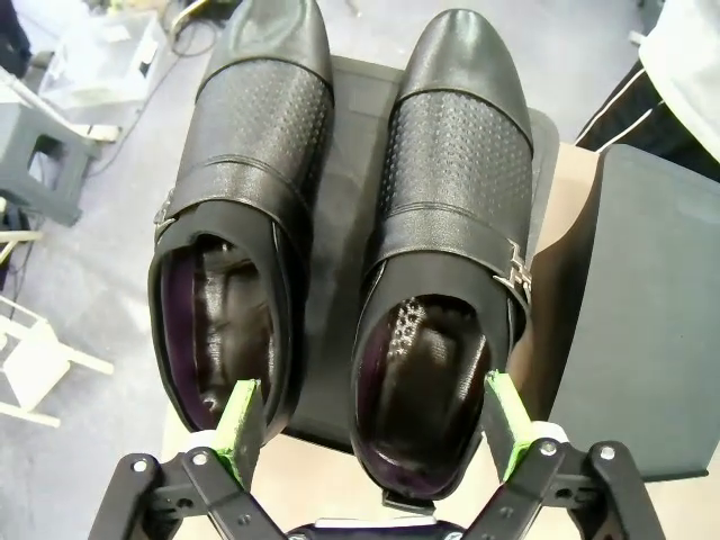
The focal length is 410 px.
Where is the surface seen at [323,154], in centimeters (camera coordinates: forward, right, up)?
(21.6, -2.0, 6.5)

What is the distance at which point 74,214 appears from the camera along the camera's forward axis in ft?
4.15

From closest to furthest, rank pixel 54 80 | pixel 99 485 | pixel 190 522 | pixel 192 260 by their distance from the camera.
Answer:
1. pixel 192 260
2. pixel 190 522
3. pixel 99 485
4. pixel 54 80

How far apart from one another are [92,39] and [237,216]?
1851 millimetres

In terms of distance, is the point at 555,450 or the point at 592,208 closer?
the point at 555,450

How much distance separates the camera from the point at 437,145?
0.578 feet

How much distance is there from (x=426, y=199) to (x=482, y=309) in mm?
52

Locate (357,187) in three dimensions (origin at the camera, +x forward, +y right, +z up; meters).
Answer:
(0.242, -0.001, 0.052)

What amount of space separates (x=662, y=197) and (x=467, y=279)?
0.19m

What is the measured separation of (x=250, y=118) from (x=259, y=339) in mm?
121

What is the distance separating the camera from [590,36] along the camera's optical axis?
4.491ft

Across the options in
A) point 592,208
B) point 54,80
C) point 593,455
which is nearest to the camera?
point 593,455

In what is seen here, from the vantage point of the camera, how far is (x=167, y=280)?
0.19m

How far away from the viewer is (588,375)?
24.3 centimetres

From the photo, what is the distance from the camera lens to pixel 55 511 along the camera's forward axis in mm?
1112

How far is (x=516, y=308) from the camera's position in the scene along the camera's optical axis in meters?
0.17

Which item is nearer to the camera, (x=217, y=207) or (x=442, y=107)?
(x=217, y=207)

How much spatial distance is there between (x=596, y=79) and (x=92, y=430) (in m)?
2.37

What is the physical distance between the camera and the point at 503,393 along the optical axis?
12.1 cm

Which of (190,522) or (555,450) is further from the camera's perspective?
(190,522)

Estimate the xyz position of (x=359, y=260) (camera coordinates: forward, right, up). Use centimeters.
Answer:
(24.8, 0.0, 0.8)

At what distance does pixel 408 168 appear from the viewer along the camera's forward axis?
0.18 metres

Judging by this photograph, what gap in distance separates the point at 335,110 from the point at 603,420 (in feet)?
0.93
